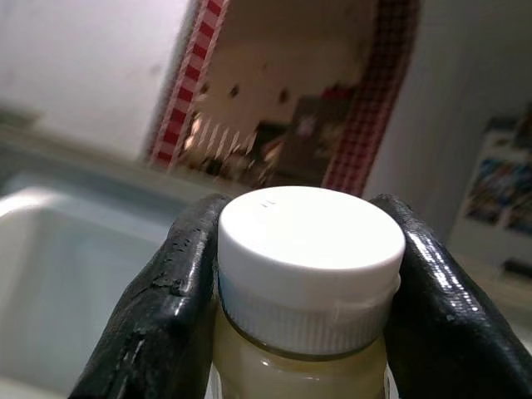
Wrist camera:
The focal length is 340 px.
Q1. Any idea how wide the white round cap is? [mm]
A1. Roughly 33 mm.

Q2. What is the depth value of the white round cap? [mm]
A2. The white round cap sits about 57 mm away.

